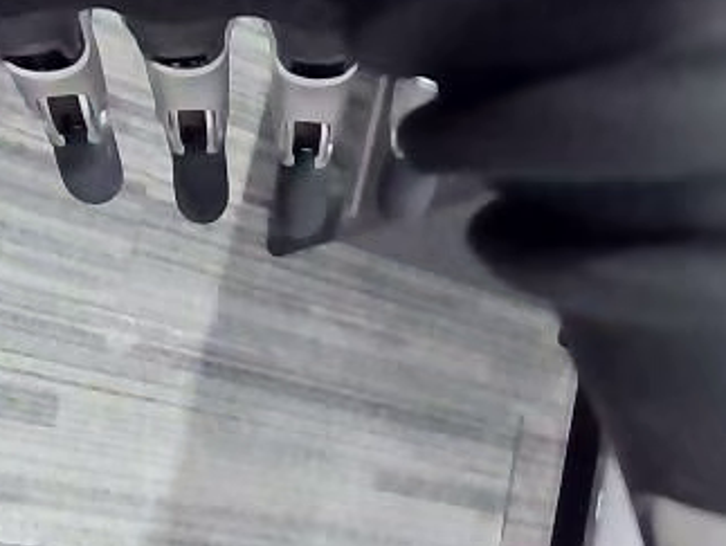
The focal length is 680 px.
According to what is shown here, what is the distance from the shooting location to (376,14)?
0.07 metres

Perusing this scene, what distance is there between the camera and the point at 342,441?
743 millimetres

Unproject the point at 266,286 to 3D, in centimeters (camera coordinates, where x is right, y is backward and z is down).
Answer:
(-10.3, -70.3, 1.5)

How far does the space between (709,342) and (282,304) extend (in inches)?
25.64

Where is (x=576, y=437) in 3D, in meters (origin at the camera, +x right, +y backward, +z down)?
(0.224, -0.763, 0.177)

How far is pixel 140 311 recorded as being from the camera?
2.083 ft

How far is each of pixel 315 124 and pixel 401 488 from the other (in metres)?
0.68

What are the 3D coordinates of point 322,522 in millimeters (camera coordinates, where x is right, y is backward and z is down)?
(-46, -729, 270)

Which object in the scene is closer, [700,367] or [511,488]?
[700,367]

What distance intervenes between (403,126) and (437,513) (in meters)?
0.78

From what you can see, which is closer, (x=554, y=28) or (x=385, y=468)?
(x=554, y=28)

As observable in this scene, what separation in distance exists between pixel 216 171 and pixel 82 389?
20.00 inches

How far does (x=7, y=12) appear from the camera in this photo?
0.10 metres

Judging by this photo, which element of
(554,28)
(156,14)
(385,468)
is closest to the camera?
(554,28)

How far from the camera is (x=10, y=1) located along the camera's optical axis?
0.10 meters

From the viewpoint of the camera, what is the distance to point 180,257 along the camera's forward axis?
65.7cm

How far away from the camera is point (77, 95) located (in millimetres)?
137

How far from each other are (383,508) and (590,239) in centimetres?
74.4

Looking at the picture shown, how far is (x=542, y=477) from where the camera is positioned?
0.88 m

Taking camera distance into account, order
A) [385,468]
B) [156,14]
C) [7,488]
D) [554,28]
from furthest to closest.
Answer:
[385,468], [7,488], [156,14], [554,28]

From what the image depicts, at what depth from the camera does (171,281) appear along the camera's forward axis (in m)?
0.65

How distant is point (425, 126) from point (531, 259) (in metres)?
0.02

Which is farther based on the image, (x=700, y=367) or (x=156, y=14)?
(x=156, y=14)
